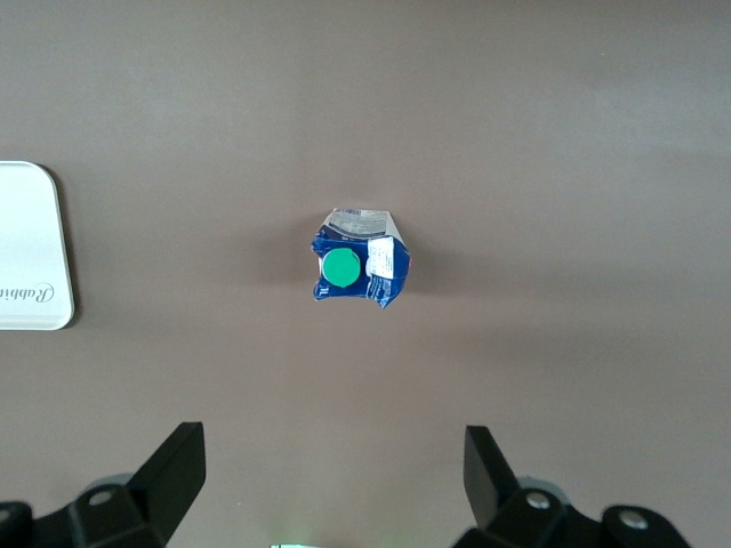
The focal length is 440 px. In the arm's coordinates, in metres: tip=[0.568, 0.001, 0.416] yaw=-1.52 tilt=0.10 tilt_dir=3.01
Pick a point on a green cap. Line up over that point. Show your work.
Green cap: pixel (340, 263)
Spot straight below the gripper: (357, 290)
Gap right in the picture ≈ -0.014 m
Gap up in the picture ≈ 0.025 m
Picture right, in the arm's axes = (cos(yaw), sin(yaw)) = (cos(-1.52), sin(-1.52)) = (0.051, -0.999)
Picture up, in the arm's axes = (-sin(yaw), cos(yaw)) = (0.999, 0.051)
Move = gap right × picture right + gap up × picture up = -0.014 × (0.051, -0.999) + 0.025 × (0.999, 0.051) = (0.024, 0.015) m
New position = tip + move = (0.568, 0.001) + (0.024, 0.015) = (0.592, 0.016) m
Length of the move = √(0.024² + 0.015²) = 0.028 m
Lined up already (within 0.02 m)? 0.028 ≥ 0.02, so no
